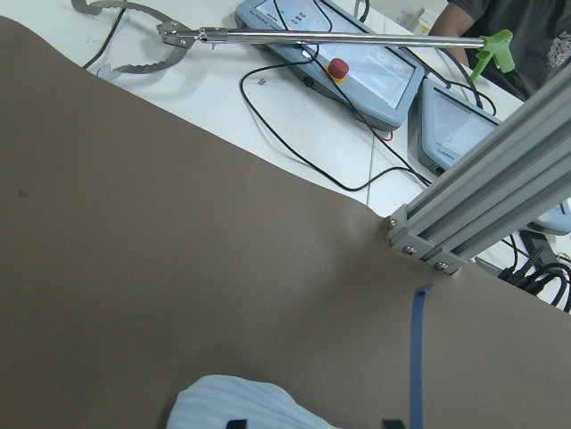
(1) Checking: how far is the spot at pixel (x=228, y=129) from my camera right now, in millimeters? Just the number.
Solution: 497
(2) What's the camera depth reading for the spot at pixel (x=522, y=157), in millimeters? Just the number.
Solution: 259
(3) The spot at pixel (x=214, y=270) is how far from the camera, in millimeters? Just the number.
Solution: 264
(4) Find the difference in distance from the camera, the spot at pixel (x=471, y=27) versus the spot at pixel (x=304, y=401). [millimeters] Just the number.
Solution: 928
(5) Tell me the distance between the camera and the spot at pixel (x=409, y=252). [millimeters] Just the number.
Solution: 340
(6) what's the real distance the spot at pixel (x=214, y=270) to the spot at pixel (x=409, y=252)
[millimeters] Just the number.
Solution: 165
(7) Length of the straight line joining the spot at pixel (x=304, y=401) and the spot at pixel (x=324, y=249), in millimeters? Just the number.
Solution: 111
